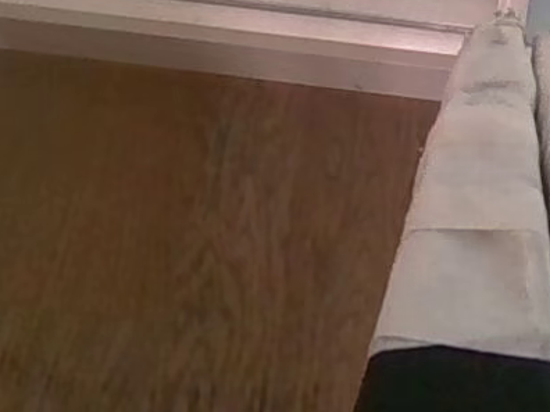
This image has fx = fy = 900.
At what distance from the camera does the surface at 140,204 appear? Measure in cm. Digits only.

77.3

Can you tell if the surface at 429,67 is more than 200 centimeters away from the camera?

no

Depth to the surface at 396,83, please. Measure in cm. Digits only.

75.6

Tell me the distance from the viewpoint to the surface at 417,83. Measure in cm. Digits only.

74.6

